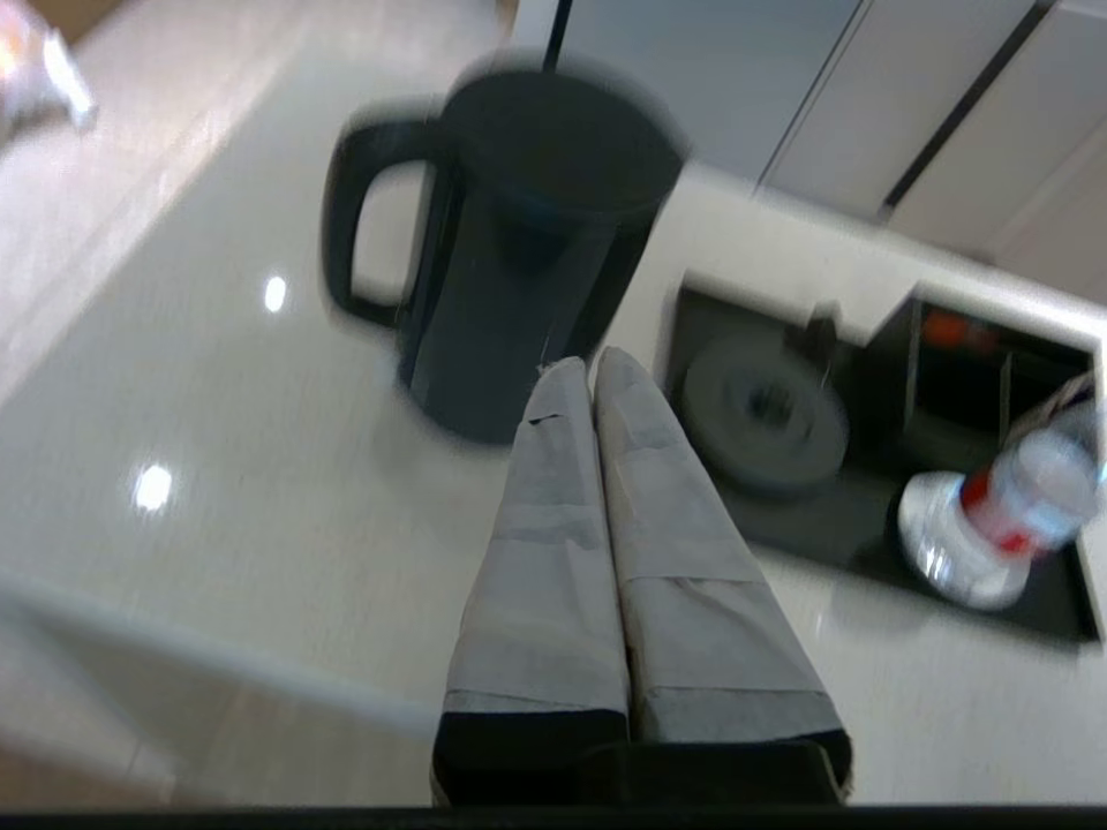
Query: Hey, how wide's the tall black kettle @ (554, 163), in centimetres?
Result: about 17.6 cm
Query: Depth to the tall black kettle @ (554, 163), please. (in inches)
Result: about 15.2 in
